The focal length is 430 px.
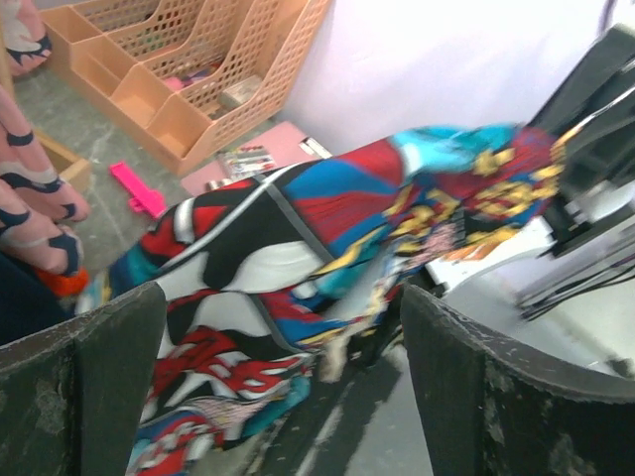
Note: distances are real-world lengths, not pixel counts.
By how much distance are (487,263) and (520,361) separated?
53.9 cm

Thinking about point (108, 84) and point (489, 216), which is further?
point (108, 84)

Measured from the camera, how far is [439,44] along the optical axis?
0.698 m

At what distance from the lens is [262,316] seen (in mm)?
202

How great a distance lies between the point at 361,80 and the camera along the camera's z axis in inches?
31.33

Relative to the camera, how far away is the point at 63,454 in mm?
83

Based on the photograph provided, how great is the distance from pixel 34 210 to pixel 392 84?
60.6 cm

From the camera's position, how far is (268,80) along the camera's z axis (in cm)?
74.8

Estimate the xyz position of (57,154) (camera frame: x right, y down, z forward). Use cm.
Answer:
(-35.8, -11.5, 57.1)

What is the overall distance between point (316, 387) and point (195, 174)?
39.4cm

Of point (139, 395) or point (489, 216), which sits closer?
point (139, 395)

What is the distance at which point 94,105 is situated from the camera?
70.6 cm

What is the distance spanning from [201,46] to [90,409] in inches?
32.73

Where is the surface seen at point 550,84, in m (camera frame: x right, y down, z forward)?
(0.351, -0.231, 0.658)

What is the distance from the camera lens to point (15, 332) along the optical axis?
0.414 meters

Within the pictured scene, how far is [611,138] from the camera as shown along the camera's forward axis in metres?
0.285

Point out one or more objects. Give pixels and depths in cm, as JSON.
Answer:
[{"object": "shorts", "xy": [277, 249], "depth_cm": 17.5}]

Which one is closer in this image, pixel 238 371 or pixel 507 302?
pixel 238 371
